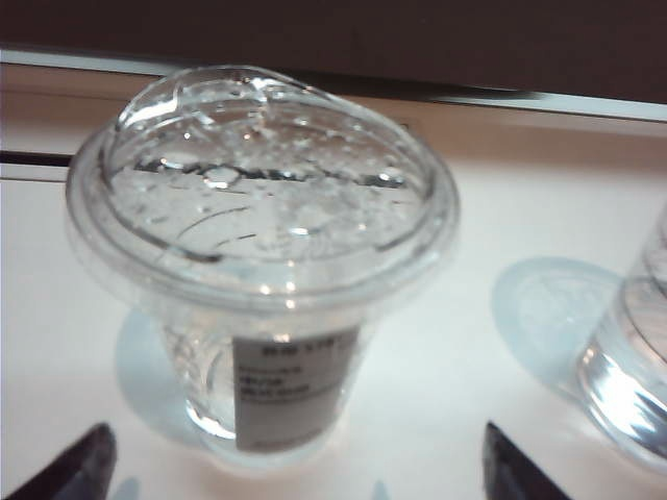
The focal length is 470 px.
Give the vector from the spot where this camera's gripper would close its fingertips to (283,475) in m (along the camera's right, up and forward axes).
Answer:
(-0.011, -0.041, 0.072)

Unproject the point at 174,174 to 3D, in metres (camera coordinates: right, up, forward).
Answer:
(-0.040, 0.018, 0.113)

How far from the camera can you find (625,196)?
347 millimetres

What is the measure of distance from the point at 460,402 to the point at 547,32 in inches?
13.01

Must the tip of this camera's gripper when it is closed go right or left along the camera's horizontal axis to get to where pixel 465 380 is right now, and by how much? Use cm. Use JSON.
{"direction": "right", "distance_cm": 6.3}

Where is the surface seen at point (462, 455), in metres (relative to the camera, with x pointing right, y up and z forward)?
(0.046, -0.078, 0.181)

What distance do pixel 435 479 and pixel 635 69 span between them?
1.349ft

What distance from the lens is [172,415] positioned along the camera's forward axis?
178 mm

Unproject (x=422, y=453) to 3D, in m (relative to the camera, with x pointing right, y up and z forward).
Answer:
(0.030, -0.077, 0.180)

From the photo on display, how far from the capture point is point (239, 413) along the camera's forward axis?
0.14 meters

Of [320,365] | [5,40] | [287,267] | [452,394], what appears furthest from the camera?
[5,40]

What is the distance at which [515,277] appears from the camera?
0.864 feet

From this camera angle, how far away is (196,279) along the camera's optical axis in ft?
0.31

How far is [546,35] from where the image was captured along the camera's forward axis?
39.0 centimetres

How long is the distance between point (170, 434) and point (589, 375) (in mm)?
171

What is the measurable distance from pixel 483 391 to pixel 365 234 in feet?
0.42

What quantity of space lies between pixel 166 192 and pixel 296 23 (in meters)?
0.31

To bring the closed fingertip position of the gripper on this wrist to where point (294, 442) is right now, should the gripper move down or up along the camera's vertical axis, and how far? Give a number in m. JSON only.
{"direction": "down", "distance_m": 0.026}

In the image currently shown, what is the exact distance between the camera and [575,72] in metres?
0.42

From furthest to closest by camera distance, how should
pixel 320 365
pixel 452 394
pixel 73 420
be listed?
pixel 452 394 > pixel 73 420 > pixel 320 365

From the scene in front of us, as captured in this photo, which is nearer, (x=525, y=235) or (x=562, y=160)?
(x=525, y=235)

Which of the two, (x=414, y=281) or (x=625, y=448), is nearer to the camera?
(x=625, y=448)

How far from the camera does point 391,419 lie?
0.619ft

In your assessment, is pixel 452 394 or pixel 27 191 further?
pixel 27 191

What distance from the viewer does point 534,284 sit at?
26.1 centimetres

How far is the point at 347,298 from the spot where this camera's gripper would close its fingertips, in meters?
0.03

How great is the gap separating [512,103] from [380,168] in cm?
36.3
